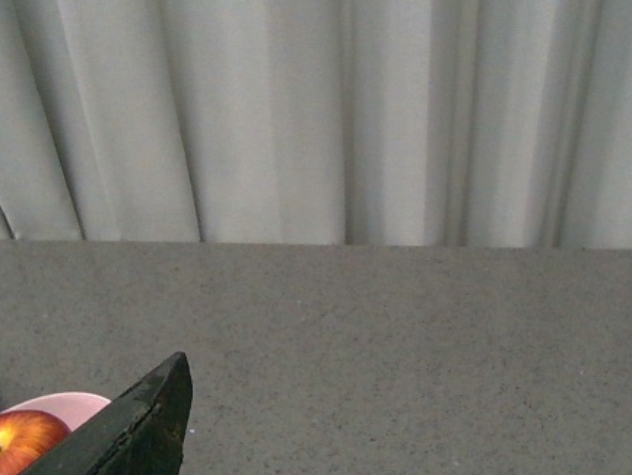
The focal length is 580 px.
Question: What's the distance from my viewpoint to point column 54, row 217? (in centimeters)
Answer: 70.9

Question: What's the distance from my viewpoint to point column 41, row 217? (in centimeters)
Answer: 70.8

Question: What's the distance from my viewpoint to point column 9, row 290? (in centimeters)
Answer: 64.7

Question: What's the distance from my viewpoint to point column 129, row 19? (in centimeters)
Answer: 57.0

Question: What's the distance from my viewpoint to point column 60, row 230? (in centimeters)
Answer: 72.2

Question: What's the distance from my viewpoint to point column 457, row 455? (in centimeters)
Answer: 42.4

